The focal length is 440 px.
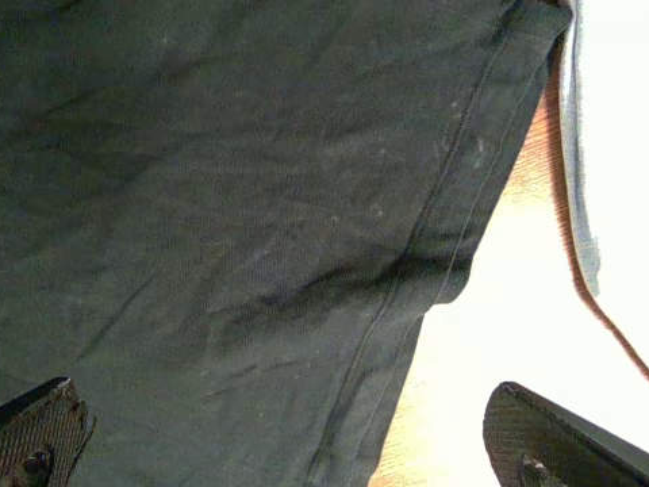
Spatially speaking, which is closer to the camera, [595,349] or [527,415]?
[527,415]

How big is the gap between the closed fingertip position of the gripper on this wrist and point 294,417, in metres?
0.17

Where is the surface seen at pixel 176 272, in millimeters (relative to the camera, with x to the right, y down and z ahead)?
(-80, 16, 230)

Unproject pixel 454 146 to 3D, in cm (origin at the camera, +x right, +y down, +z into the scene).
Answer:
(6.7, -5.0, 23.3)

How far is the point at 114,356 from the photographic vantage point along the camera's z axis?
235 mm

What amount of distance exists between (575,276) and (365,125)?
0.14 m

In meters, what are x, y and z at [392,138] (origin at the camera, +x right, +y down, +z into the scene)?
(0.034, -0.054, 0.230)

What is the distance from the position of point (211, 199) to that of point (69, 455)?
6.11 inches

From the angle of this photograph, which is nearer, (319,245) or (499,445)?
(499,445)

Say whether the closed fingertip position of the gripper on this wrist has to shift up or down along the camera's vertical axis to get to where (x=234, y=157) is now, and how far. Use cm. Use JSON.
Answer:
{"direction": "up", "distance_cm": 7.9}

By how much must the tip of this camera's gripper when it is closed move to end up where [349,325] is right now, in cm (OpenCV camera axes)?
(2.2, 1.0, 14.8)

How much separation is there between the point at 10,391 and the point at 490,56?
1.042ft

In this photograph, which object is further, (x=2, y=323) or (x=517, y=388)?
(x=2, y=323)

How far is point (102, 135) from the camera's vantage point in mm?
216

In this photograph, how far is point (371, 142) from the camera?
22.9 centimetres

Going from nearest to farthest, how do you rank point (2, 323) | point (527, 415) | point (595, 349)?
point (527, 415)
point (2, 323)
point (595, 349)

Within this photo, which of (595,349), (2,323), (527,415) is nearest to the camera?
(527,415)

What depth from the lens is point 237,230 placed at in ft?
0.75

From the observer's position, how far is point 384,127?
0.23 m

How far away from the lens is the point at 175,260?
229 mm

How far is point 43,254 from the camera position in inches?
8.80

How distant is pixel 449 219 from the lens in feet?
0.79

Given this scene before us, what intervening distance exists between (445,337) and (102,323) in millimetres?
191

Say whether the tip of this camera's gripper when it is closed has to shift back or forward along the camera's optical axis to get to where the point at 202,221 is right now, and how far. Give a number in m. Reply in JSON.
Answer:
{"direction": "forward", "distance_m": 0.133}

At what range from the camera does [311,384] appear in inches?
9.75

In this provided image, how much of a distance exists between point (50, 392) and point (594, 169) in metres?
0.25

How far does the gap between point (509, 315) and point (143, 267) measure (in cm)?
20.2
